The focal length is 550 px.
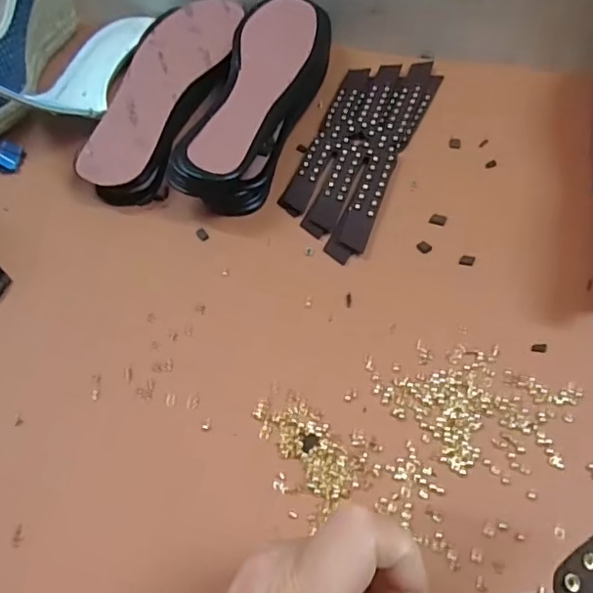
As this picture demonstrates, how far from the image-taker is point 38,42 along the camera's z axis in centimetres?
49.2

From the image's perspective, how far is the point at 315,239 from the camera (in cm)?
39.3

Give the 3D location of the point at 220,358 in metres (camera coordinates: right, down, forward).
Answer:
(-0.048, 0.039, 0.344)

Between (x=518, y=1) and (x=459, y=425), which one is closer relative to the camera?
(x=459, y=425)

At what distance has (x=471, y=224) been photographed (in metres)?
0.397

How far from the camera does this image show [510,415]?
318 mm

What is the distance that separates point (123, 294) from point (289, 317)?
0.378 ft

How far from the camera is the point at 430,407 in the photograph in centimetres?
32.2

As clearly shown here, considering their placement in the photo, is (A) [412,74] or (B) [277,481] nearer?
(B) [277,481]

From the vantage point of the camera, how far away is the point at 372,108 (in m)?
0.458

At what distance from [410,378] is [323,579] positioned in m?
0.174

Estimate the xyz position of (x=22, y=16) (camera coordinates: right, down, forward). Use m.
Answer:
(-0.232, -0.238, 0.463)

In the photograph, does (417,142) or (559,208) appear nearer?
(559,208)

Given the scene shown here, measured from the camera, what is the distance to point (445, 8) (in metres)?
0.478

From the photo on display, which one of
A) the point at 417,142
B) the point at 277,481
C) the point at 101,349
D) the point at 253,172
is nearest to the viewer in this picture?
the point at 277,481

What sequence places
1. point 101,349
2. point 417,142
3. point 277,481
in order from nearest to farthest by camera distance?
1. point 277,481
2. point 101,349
3. point 417,142

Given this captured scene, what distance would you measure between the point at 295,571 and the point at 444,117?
0.390 m

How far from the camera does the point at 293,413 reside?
32.3 centimetres

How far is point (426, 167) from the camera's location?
42.9 centimetres

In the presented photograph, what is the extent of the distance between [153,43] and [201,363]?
12.22 inches

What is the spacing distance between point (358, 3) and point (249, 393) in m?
0.361

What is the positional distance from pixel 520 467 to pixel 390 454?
0.071 metres

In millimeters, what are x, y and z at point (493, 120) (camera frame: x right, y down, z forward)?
(165, -147, 457)
